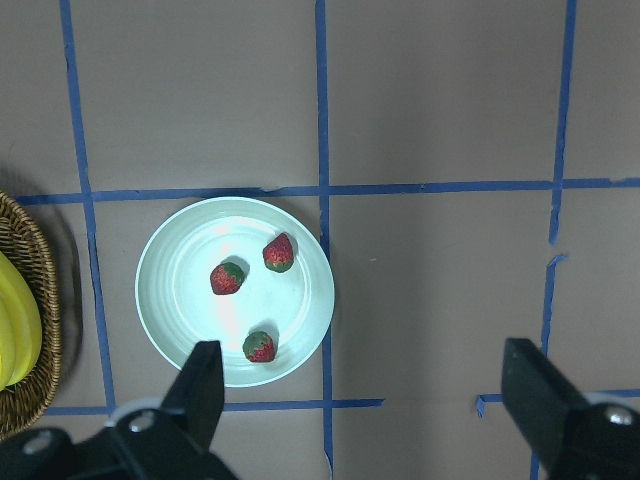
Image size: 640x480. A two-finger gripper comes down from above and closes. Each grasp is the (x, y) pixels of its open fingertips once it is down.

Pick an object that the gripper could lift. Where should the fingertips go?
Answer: [[207, 260], [251, 288]]

